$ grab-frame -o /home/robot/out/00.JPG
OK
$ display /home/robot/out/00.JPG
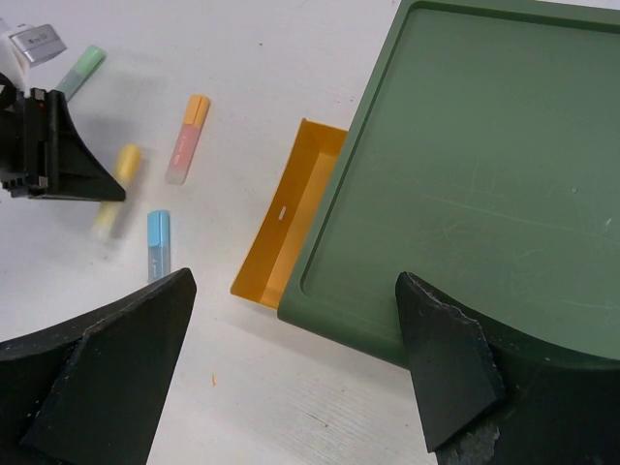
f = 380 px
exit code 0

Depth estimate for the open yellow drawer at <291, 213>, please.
approximately 0.398 m
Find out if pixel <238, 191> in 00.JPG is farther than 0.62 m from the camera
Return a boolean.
false
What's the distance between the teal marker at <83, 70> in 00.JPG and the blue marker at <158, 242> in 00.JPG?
approximately 0.300 m
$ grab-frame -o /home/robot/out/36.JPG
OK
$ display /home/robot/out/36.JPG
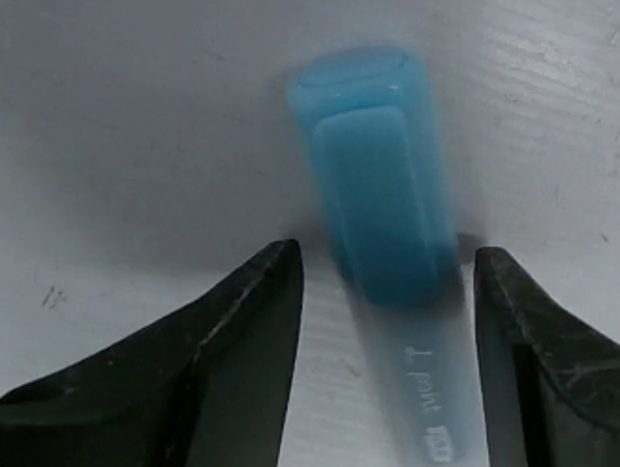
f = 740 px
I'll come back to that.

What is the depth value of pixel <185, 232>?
approximately 0.151 m
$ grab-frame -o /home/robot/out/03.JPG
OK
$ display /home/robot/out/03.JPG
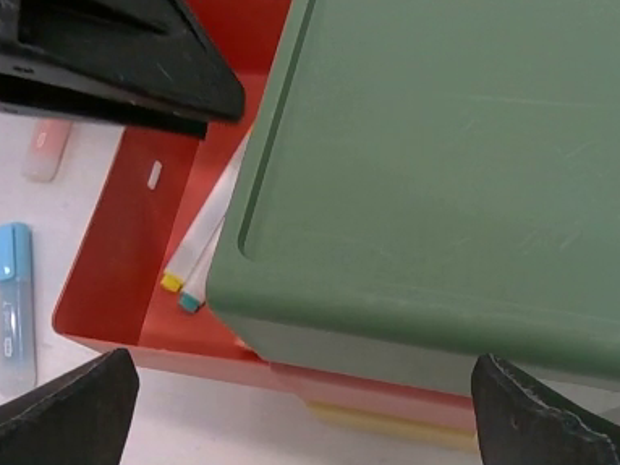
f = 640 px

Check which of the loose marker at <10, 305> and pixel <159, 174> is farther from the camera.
the loose marker at <10, 305>
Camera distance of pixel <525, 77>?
approximately 0.185 m
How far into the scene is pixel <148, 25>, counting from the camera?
approximately 0.210 m
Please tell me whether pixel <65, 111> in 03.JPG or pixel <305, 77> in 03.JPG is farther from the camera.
pixel <65, 111> in 03.JPG
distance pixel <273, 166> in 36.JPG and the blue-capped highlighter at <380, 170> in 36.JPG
approximately 0.026 m
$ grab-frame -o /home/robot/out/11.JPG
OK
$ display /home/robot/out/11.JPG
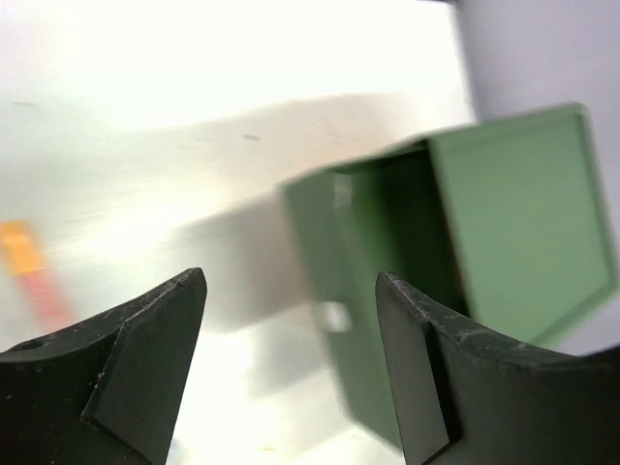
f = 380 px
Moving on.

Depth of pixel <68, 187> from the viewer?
approximately 0.336 m
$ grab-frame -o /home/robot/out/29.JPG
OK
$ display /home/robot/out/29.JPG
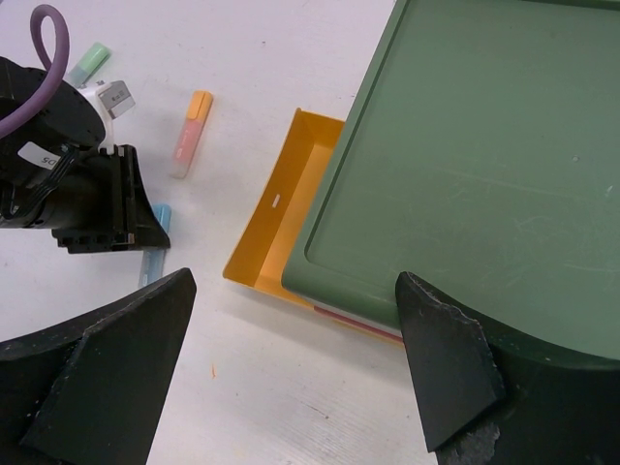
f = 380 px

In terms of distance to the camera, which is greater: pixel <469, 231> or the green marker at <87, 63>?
the green marker at <87, 63>
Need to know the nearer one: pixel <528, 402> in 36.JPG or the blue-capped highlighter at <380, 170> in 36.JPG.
pixel <528, 402> in 36.JPG
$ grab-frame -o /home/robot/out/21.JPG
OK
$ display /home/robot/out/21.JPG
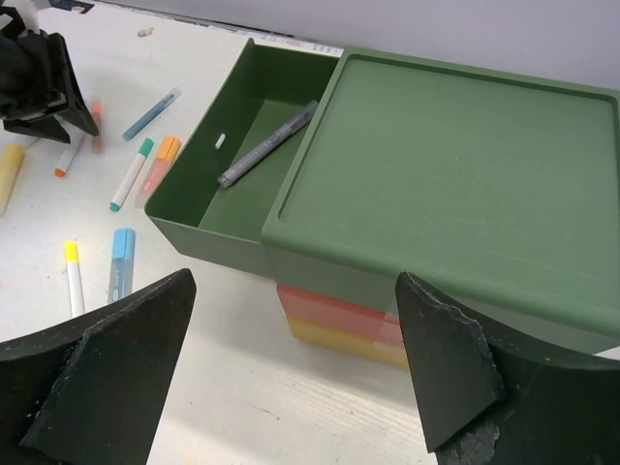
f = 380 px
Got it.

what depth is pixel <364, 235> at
approximately 0.217 m
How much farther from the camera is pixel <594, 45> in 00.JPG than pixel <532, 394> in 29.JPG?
0.113 m
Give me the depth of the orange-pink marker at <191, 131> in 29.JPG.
approximately 0.464 m
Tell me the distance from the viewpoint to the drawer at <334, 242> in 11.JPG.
approximately 0.225 m
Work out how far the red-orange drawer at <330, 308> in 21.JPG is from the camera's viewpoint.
approximately 0.286 m
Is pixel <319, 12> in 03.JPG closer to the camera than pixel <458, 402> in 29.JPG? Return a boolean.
false
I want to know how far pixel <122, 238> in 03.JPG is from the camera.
approximately 0.305 m
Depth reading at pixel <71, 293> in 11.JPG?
approximately 0.333 m
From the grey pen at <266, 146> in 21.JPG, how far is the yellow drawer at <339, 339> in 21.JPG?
approximately 0.190 m
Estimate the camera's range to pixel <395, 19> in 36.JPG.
approximately 0.123 m
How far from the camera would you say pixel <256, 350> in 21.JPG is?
approximately 0.404 m
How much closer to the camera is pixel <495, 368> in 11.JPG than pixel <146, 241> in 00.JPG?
0.386 m
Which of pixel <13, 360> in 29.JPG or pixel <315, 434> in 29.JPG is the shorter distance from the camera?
pixel <13, 360> in 29.JPG
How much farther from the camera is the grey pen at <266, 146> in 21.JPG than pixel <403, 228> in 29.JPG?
0.167 m
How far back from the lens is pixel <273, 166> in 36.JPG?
approximately 0.141 m
